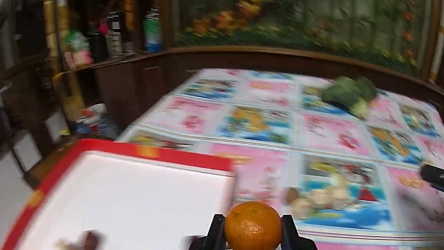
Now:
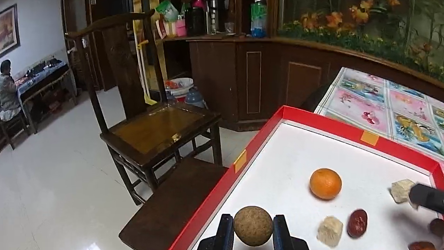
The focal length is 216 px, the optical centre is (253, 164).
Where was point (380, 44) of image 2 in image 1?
[275, 33]
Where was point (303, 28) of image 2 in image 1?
[195, 34]
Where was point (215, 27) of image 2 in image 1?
[119, 48]
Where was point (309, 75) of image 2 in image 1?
hidden
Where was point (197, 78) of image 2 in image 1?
[107, 102]
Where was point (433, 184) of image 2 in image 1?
[228, 187]
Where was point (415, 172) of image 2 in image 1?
[208, 176]
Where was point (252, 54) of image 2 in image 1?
[150, 70]
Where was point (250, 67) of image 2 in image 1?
[151, 83]
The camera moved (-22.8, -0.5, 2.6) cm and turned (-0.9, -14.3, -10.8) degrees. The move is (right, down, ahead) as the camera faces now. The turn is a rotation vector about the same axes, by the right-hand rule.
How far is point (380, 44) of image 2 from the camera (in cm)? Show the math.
In image 1: (275, 33)
Lens distortion: too large to triangulate
Depth by eye ≈ 102.7 cm
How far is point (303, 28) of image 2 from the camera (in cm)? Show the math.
In image 1: (195, 34)
Lens distortion: too large to triangulate
Depth by eye ≈ 118.6 cm
